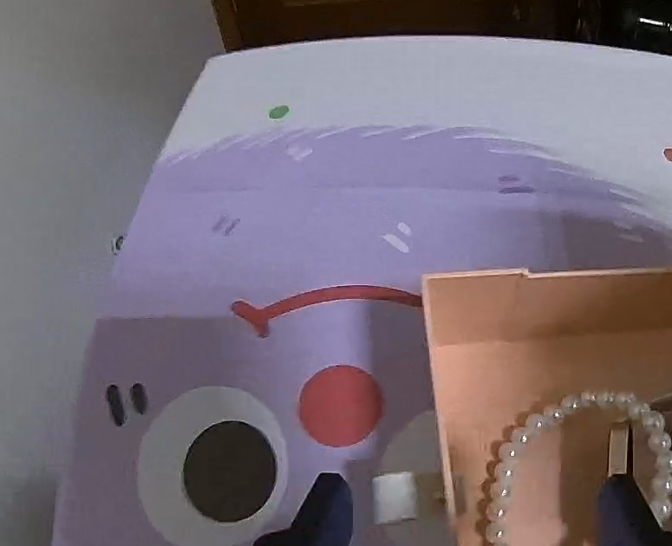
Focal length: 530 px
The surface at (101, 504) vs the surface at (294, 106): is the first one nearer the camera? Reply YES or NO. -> YES
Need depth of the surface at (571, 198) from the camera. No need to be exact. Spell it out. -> twenty-four centimetres
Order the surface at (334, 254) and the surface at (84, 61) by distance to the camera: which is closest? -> the surface at (334, 254)
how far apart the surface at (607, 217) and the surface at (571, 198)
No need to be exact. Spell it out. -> two centimetres
